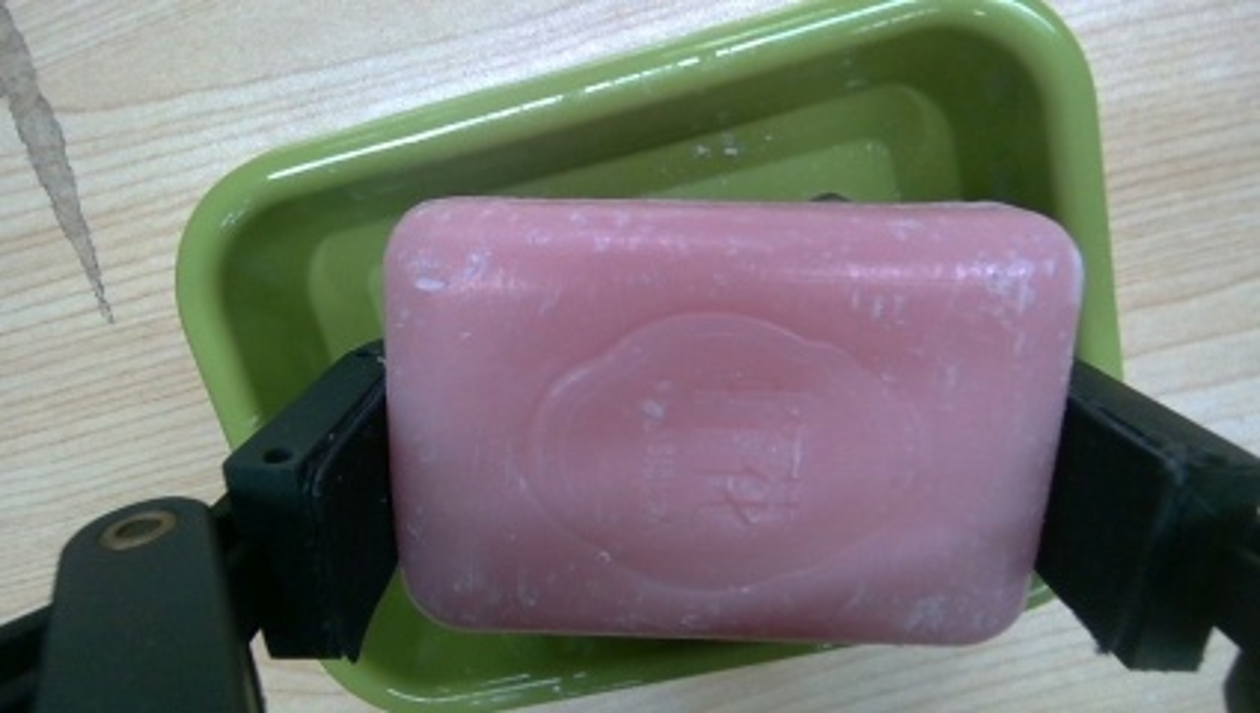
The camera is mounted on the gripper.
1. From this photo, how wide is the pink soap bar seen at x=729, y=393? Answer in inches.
1.9 inches.
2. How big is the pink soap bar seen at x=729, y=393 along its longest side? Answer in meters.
0.071 meters.
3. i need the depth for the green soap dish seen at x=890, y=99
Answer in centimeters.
10.1 centimeters.
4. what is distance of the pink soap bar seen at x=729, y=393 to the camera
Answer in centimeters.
6.5 centimeters.
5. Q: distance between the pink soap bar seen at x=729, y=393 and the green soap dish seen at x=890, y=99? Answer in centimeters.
6.5 centimeters.
